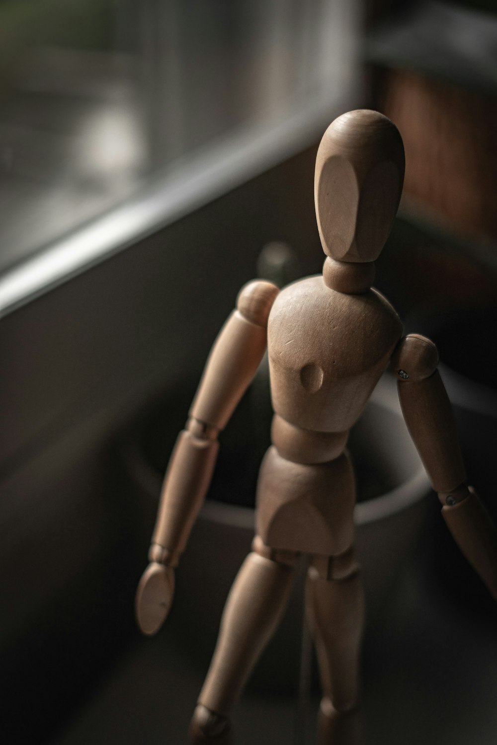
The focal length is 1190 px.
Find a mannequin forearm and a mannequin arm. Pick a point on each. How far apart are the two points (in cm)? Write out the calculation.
Mannequin forearm: at (183, 492), depth ≈ 44.3 cm
Mannequin arm: at (202, 445), depth ≈ 43.9 cm
Offset across the image ≈ 1.9 cm
Depth offset = 44.3 - 43.9 = 0.4 cm
Total distance = √(offset across the image² + depth offset²) = √(1.9² + 0.4²) = 1.9 cm
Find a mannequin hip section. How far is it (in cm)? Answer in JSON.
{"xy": [306, 504], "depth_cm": 43.0}
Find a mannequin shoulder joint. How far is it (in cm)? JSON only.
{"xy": [414, 358], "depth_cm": 40.2}
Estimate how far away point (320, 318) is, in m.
0.395
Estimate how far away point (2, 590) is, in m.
0.570
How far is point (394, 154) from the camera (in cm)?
37.3
